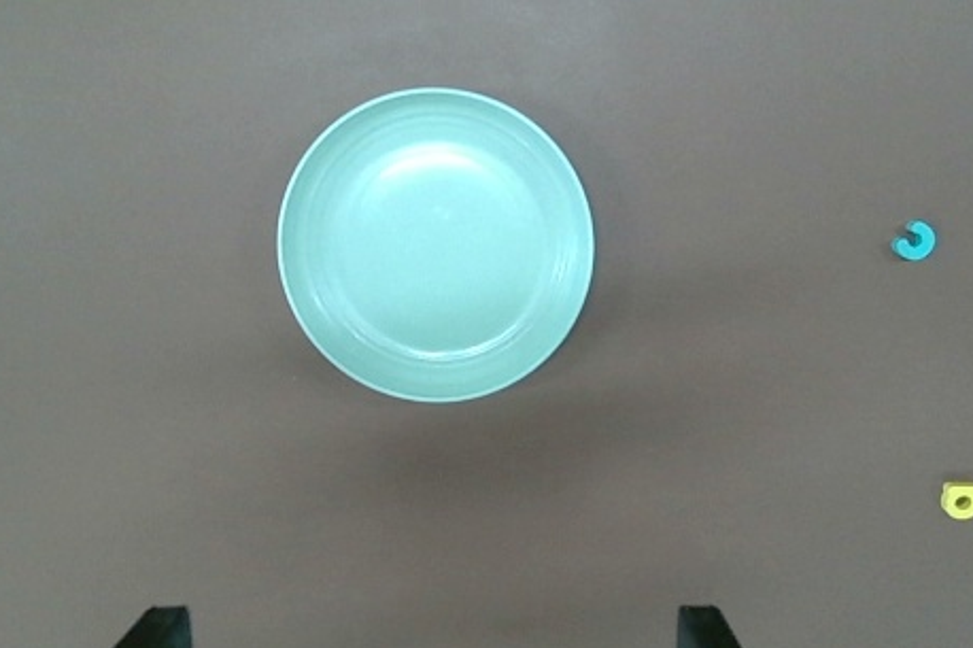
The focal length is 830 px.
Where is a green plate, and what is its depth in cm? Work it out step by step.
Position in the image: (436, 245)
Edge pixels: (277, 246), (595, 246)
Size in the image = 595 - 277 = 318 px
Real size ≈ 20.0 cm
Distance = focal length * real size / size in the image = 830 * 20.0 / 318 = 52.2 cm
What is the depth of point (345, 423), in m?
0.56
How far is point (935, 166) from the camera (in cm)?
53.0
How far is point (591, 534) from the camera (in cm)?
57.7
